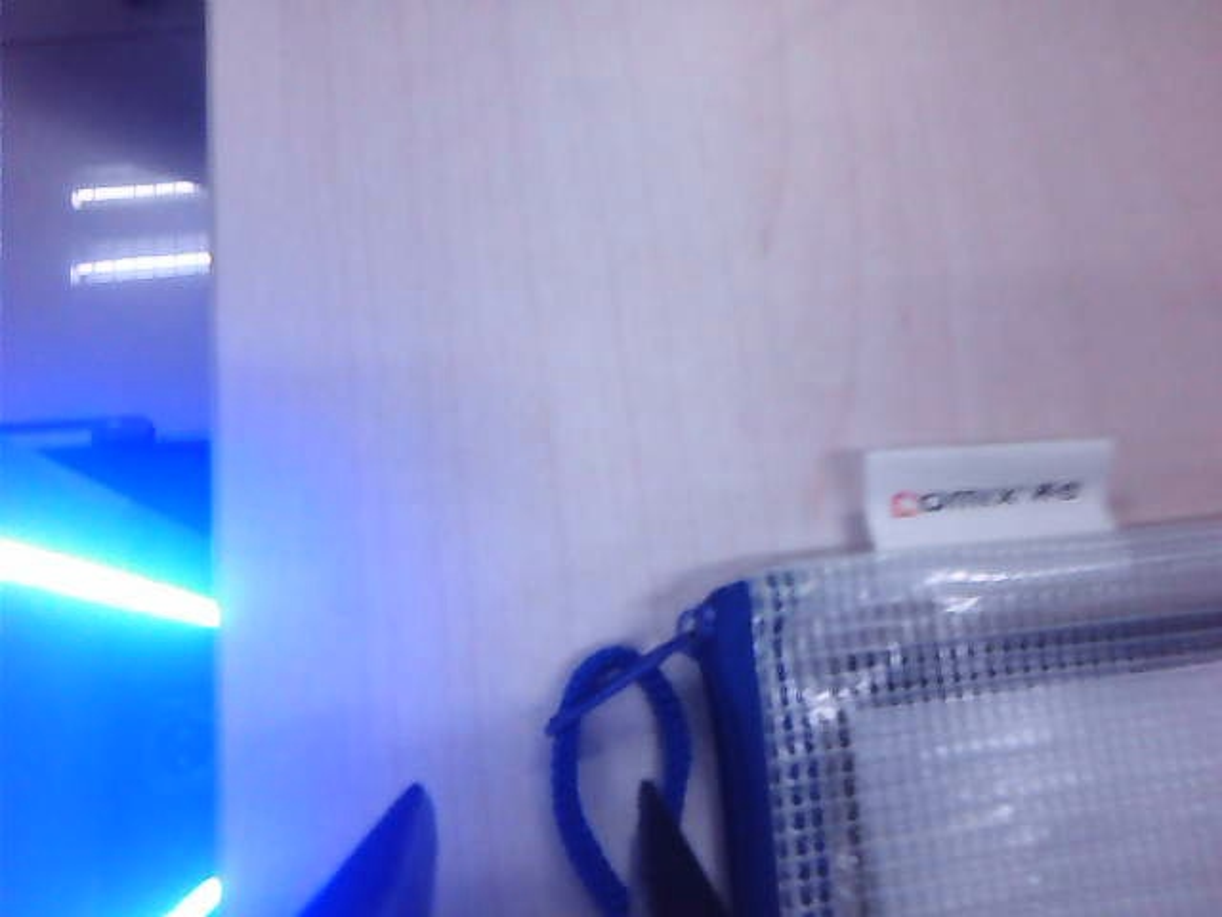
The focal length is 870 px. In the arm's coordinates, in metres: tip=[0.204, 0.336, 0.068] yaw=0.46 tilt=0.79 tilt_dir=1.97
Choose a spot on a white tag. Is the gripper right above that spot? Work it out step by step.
White tag: at (948, 495)
Going straight down, the gripper lands at: (550, 756)
Error right in the picture: about 0.065 m
Error up in the picture: about 0.043 m
Picture right, in the arm's axes = (cos(yaw), sin(yaw)) = (cos(0.46), sin(0.46)) = (0.896, 0.444)
Picture up, in the arm's axes = (-sin(yaw), cos(yaw)) = (-0.444, 0.896)
Move = error right * picture right + error up * picture up = 0.065 * (0.896, 0.444) + 0.043 * (-0.444, 0.896) = (0.039, 0.067) m
Target = tip + move = (0.204, 0.336) + (0.039, 0.067) = (0.243, 0.403) m
Distance to move = sqrt(0.039^2 + 0.067^2) = 0.078 m
Lined up (within 0.02 m)? 0.078 >= 0.02, so no
